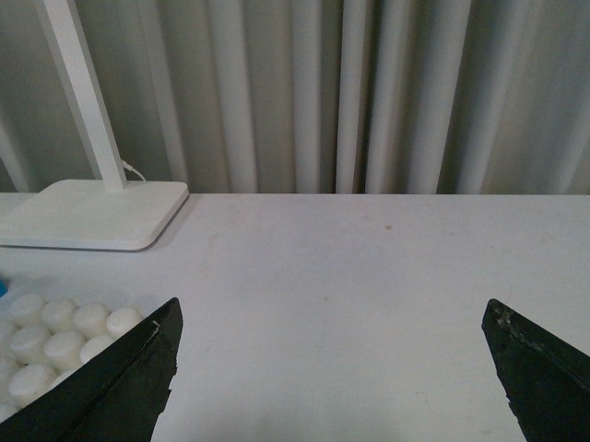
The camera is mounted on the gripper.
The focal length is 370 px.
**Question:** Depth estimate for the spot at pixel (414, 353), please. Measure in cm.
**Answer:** 29.4cm, roughly.

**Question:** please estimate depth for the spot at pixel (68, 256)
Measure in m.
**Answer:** 0.412m from the camera.

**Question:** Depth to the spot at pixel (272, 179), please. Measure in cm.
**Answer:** It's about 60.5cm away.

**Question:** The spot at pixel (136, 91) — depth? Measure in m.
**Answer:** The camera is 0.539m from the spot at pixel (136, 91).

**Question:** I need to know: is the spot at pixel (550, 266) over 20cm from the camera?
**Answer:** Yep.

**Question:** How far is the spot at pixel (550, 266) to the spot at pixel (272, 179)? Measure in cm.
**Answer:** Estimated: 39.7cm.

